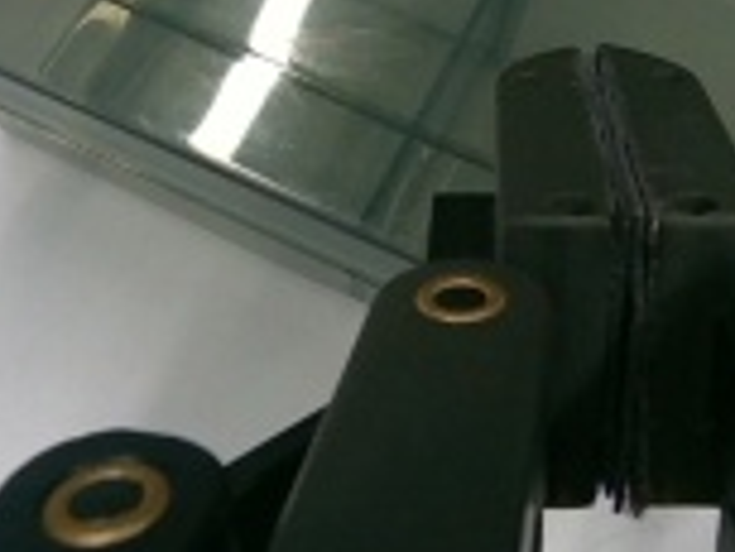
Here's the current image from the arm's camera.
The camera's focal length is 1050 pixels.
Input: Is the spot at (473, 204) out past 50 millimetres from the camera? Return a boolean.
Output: True
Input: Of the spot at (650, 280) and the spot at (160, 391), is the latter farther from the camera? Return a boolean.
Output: True
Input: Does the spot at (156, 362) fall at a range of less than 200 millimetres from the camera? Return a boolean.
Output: True
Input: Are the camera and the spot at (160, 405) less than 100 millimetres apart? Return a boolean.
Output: False
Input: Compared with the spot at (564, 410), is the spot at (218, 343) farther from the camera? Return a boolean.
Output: True
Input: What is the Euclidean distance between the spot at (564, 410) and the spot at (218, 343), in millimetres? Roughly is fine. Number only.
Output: 82
